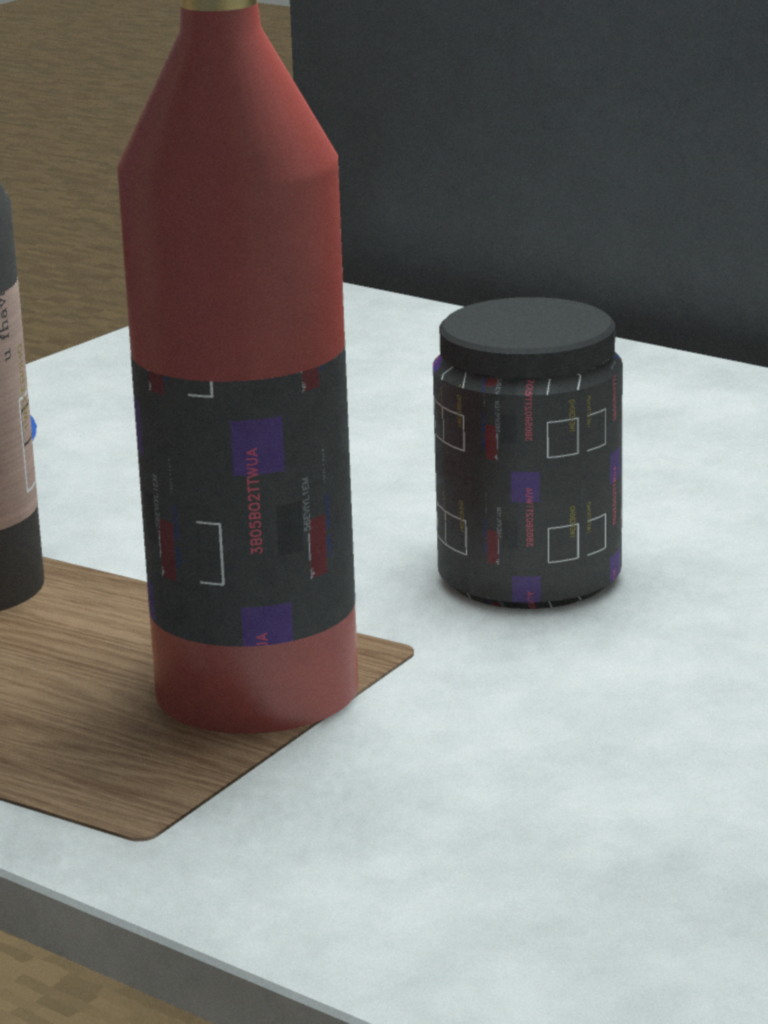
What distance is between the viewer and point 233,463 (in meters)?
1.009

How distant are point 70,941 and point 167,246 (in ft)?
0.879

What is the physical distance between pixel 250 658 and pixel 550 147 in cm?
61.7

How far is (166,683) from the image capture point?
3.500 feet

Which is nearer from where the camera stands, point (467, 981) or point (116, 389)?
point (467, 981)

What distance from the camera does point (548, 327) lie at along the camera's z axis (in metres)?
1.145

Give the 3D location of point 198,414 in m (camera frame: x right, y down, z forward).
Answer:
(-0.074, -0.039, 1.004)

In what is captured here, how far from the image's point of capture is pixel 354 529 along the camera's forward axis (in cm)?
126.2

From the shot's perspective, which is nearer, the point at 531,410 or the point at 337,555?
the point at 337,555

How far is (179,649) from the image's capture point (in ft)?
3.450

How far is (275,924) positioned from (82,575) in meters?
0.339

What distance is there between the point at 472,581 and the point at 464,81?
522 millimetres

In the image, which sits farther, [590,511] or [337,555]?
[590,511]

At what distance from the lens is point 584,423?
1133 mm

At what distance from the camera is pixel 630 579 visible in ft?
3.917

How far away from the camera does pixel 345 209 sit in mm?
1686

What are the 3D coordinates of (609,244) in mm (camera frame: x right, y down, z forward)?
(139, -165, 1560)

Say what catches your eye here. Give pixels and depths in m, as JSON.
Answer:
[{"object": "bottle", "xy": [239, 384], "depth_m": 0.997}]
